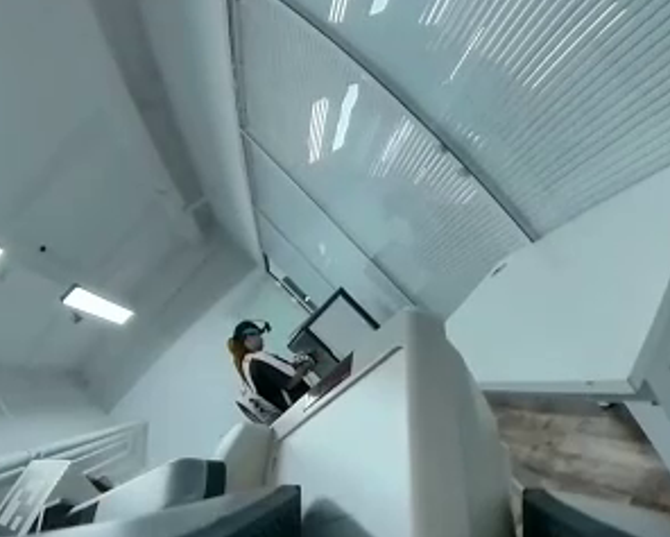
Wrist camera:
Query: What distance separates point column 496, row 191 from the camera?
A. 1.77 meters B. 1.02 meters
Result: B. 1.02 meters
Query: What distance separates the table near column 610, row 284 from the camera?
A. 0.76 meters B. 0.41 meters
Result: B. 0.41 meters
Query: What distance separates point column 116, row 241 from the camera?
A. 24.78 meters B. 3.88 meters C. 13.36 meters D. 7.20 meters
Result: B. 3.88 meters
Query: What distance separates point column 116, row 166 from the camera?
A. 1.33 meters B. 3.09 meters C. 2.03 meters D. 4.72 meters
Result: B. 3.09 meters
